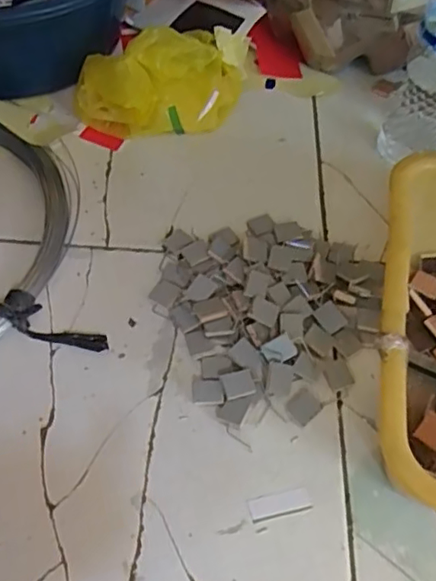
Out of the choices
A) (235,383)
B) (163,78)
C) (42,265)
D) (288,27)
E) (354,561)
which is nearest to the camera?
(354,561)

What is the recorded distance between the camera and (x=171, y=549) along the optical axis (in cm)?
43.4

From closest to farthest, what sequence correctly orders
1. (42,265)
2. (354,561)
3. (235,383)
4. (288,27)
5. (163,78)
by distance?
(354,561)
(235,383)
(42,265)
(163,78)
(288,27)

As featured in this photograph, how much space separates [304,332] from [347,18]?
360mm

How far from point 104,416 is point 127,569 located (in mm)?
111

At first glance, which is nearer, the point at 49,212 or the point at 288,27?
the point at 49,212

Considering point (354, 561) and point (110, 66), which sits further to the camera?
point (110, 66)

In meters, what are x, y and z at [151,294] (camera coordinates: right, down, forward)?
(-0.060, 0.003, 0.532)

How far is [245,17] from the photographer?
0.650m

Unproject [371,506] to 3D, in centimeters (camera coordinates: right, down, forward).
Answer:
(11.0, 15.6, 45.3)

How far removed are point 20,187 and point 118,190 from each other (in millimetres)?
99

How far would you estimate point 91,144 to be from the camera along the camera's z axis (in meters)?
0.629

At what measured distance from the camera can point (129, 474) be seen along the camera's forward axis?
45.5cm

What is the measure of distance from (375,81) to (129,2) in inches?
12.12

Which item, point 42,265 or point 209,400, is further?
point 42,265

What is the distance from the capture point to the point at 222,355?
0.502 metres

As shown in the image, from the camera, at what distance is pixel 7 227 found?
56.2cm

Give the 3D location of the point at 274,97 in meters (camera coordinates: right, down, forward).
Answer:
(0.065, -0.225, 0.681)

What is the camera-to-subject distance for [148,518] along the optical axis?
1.450ft

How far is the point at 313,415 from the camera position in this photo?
0.483 metres

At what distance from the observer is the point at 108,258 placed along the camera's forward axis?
1.840 feet

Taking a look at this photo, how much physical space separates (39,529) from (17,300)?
7.27 inches

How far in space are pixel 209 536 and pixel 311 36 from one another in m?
0.522
